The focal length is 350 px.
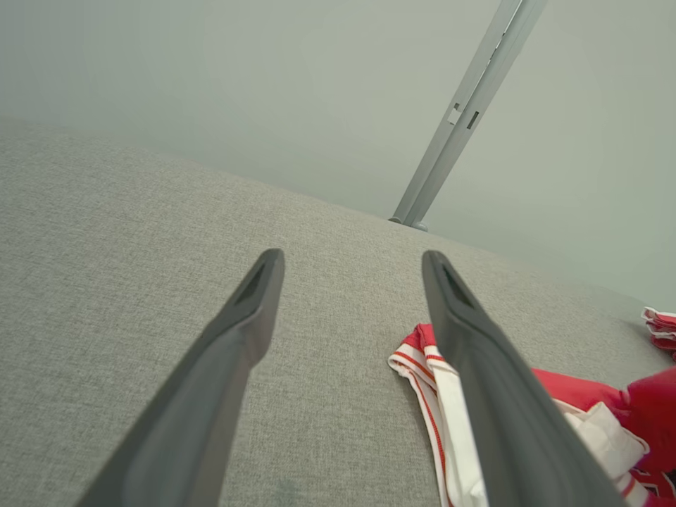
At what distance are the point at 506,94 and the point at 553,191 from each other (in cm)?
25.8

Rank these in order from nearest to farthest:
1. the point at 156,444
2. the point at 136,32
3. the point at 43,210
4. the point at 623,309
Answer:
the point at 156,444 → the point at 43,210 → the point at 623,309 → the point at 136,32

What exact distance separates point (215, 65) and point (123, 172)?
0.36 m

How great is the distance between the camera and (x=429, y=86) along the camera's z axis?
615 millimetres

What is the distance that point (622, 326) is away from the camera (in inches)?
17.17

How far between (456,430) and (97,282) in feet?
0.77

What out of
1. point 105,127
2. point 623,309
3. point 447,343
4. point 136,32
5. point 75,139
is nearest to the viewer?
point 447,343

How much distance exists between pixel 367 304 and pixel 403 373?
66 millimetres

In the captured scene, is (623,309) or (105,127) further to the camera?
(105,127)

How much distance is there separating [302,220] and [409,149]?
0.41 m

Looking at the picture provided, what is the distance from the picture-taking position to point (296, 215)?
14.29 inches

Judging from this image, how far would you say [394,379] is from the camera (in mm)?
233

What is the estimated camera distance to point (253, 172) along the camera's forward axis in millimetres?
697

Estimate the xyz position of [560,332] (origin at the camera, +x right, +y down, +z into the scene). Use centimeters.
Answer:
(23.3, 8.3, 35.5)

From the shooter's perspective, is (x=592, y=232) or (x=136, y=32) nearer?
(x=136, y=32)

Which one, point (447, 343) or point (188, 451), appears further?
point (447, 343)

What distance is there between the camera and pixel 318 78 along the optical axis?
23.65 inches

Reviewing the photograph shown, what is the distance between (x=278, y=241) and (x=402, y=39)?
0.47m

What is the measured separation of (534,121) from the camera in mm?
659

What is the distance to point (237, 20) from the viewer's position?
0.55 metres

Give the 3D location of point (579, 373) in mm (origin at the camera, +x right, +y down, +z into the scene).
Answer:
(221, 110, 310)

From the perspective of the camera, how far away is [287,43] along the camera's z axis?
56.7 centimetres

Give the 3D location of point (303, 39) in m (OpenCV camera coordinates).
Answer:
(-0.057, -0.365, 0.565)
